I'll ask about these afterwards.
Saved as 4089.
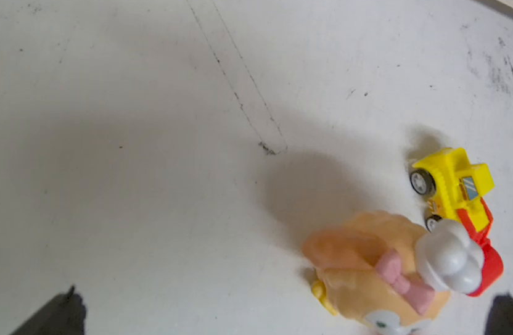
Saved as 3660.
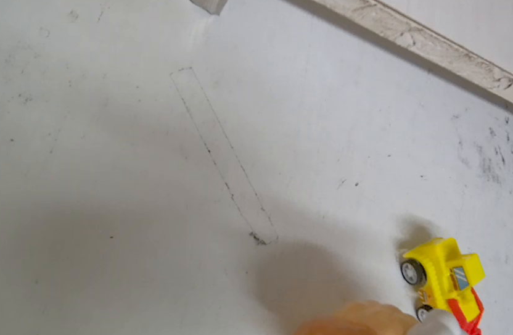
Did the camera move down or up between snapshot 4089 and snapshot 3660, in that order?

up

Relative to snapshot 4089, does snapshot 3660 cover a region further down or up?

up

